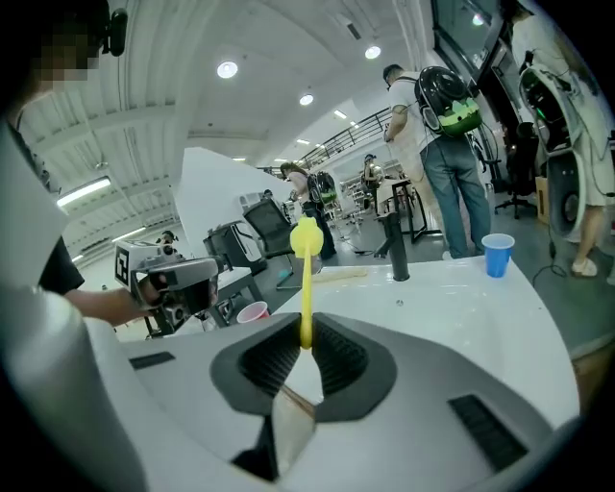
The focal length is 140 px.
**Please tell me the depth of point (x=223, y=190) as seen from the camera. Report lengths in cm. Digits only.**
335.7

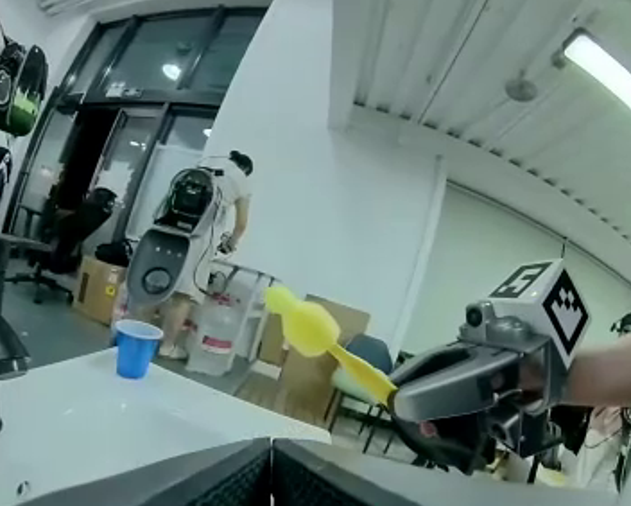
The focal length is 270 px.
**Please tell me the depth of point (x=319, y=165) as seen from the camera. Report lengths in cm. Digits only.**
271.2

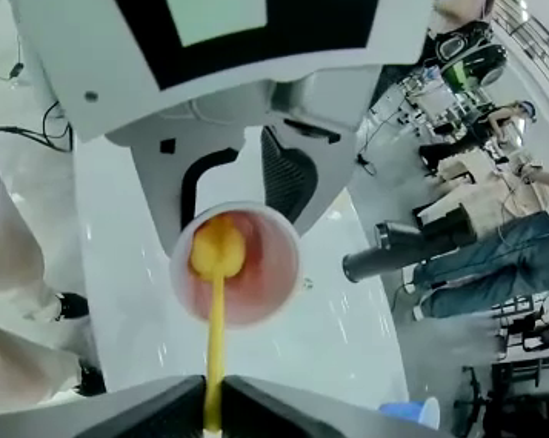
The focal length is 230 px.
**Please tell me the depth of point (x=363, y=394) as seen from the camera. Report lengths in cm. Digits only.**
28.0

